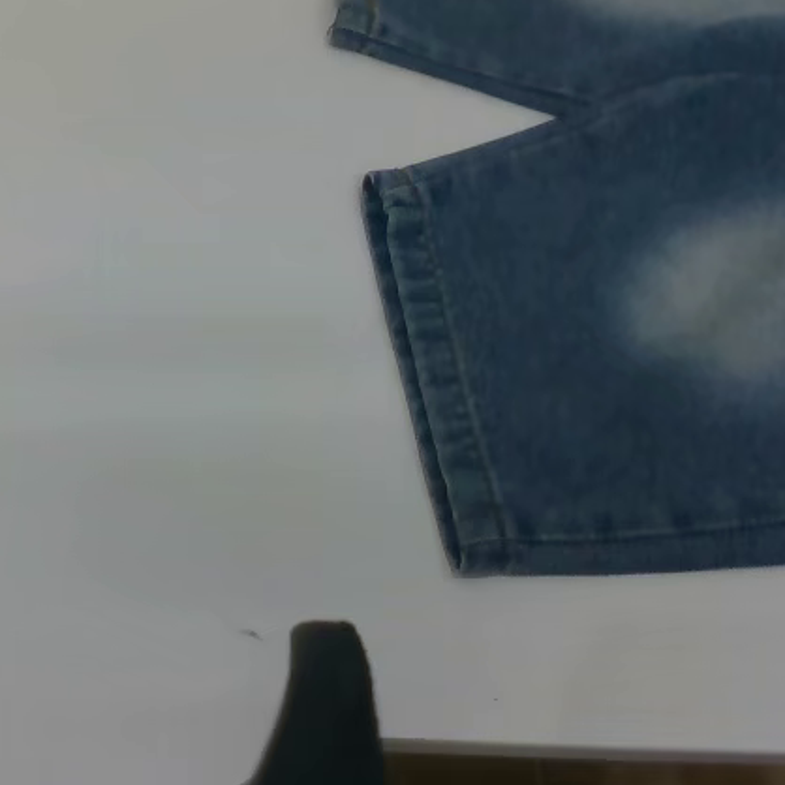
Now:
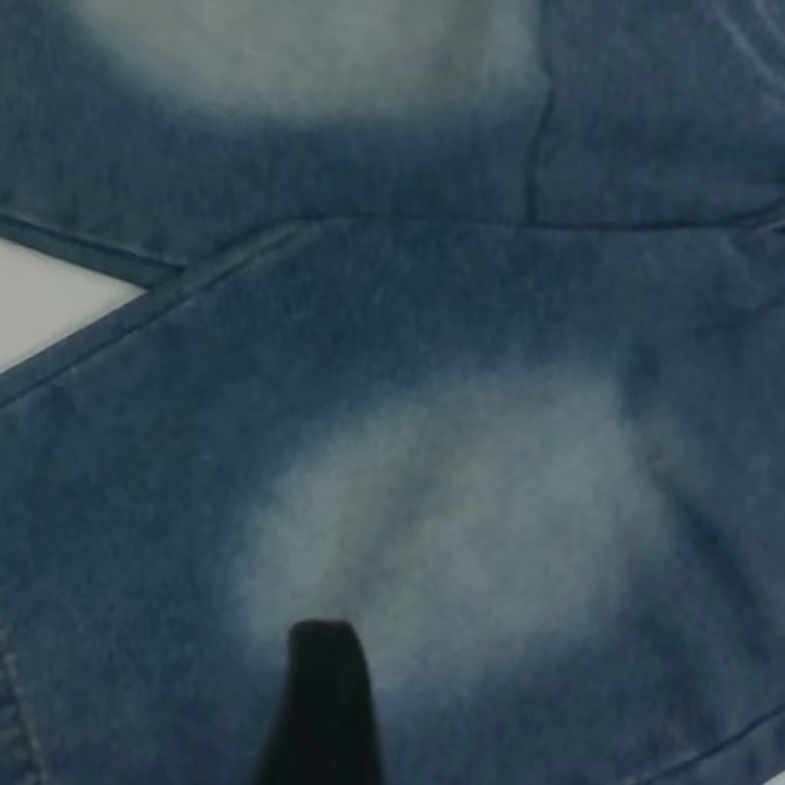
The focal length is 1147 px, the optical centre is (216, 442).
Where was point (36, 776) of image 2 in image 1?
[460, 387]
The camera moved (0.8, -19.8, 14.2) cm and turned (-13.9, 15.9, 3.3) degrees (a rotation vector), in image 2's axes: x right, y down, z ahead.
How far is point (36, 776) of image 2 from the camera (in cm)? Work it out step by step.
In image 1: (460, 387)
Lens distortion: small
With the camera's turn undone = (460, 387) rotated by (13.9, -15.9, -3.3) degrees = (128, 96)
Parallax in y = 96 - 776 = -680 px
Pixels from centre = 96 - 442 = -346 px
Depth = (focal length * move down - pixels from centre * move ahead) / parallax = (1147 * (-19.8) - (-346) * 14.2) / (-680) = (-22710.6 - (-4913.2)) / (-680) = -17797.4 / (-680) = 26.2 cm
